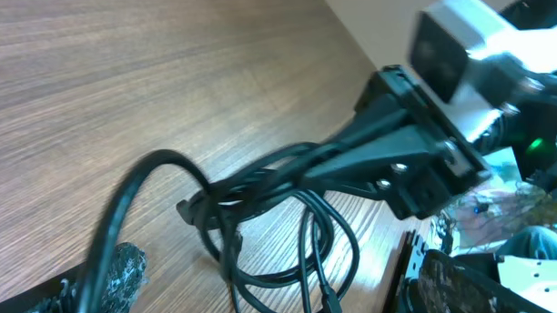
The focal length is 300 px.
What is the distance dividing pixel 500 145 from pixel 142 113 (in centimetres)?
36.9

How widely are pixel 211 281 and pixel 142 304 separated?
2.86 inches

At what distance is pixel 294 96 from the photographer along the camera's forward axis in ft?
1.848

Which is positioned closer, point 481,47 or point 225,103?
point 481,47

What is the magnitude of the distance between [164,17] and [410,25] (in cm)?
62.2

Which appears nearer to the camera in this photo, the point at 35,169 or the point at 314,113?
the point at 35,169

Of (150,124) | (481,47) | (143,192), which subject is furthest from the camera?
(150,124)

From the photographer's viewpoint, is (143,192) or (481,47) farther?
(143,192)

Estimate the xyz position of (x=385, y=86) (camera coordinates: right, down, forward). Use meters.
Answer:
(0.073, -0.047, 0.199)

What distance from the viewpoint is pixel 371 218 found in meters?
0.545

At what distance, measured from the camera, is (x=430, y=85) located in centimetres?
17.9

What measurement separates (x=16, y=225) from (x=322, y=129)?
1.499 ft

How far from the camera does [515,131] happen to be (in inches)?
8.73

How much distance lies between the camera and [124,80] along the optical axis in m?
0.368

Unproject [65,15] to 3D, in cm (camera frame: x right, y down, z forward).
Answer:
(-25.8, -17.1, 35.8)

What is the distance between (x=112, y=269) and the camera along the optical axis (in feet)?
0.265

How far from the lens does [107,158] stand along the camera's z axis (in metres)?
0.318

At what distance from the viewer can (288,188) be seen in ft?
0.581

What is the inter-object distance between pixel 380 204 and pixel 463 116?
0.433 m

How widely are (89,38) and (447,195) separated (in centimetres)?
42.1

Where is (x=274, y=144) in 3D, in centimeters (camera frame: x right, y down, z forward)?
(-0.6, -2.0, 47.7)

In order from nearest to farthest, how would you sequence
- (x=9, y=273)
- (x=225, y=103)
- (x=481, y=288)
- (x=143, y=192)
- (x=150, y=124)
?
1. (x=481, y=288)
2. (x=9, y=273)
3. (x=143, y=192)
4. (x=150, y=124)
5. (x=225, y=103)

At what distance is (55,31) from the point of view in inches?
13.49
